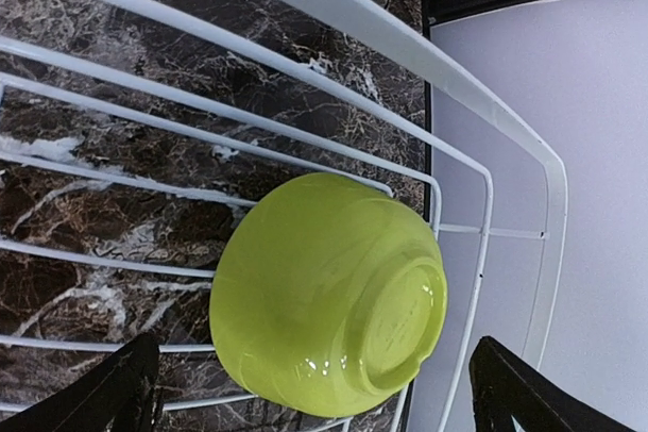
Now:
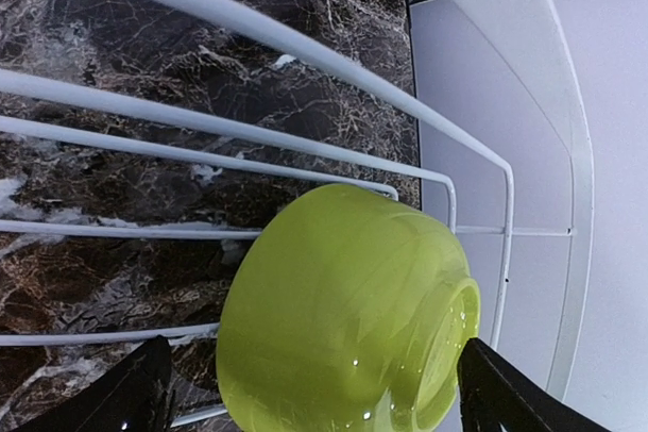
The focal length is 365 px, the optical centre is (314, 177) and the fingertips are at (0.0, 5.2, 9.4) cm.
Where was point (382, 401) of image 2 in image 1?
[334, 350]
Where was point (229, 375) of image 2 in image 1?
[219, 319]
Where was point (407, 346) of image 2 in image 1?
[358, 302]
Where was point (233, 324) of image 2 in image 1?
[224, 274]
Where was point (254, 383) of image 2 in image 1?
[237, 329]
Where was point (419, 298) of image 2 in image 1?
[376, 265]
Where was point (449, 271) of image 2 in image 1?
[409, 249]
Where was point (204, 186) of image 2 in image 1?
[222, 163]
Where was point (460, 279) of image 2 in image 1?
[417, 256]
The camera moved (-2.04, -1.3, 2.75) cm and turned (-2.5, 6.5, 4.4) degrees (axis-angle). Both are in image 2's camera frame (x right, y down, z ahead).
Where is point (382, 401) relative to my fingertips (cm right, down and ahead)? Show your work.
Match in image 1: (334, 350)
Lens distortion: too large to triangulate
Estimated depth ≈ 8.2 cm
Right of the camera ≈ 1.8 cm
Down from the camera ≈ 5.8 cm
From the fingertips = (right, down, depth) − fingertips = (1.8, 5.8, 8.2) − (0.0, 5.2, 9.4) = (1.8, 0.6, -1.2) cm
Between the fingers? yes
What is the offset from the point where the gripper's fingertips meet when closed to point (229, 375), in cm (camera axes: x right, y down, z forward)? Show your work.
Match in image 1: (219, 319)
Lens distortion: too large to triangulate
Estimated depth ≈ 9.5 cm
Right of the camera ≈ -2.5 cm
Down from the camera ≈ 5.8 cm
From the fingertips = (right, down, depth) − fingertips = (-2.5, 5.8, 9.5) − (0.0, 5.2, 9.4) = (-2.5, 0.6, 0.1) cm
Between the fingers? maybe
